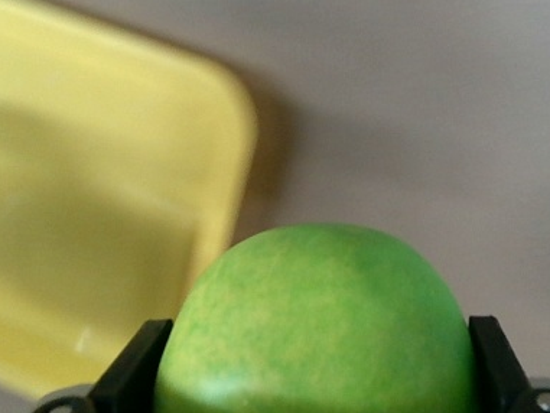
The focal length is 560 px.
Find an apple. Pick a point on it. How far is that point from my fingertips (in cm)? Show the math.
Where the fingertips would meet: pixel (321, 332), depth ≈ 16.4 cm
Apple: pixel (318, 357), depth ≈ 11.2 cm
Ahead = object depth - fingertip depth = 11.2 - 16.4 = -5.2 cm
Right of the fingertips ≈ 0.3 cm
Down from the fingertips ≈ -1.4 cm
Distance = sqrt(ahead^2 + right^2 + down^2) = sqrt((-5.2)^2 + 0.3^2 + (-1.4)^2) = 5.4 cm
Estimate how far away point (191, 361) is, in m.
0.118
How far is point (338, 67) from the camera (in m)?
0.299
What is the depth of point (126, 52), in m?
0.308
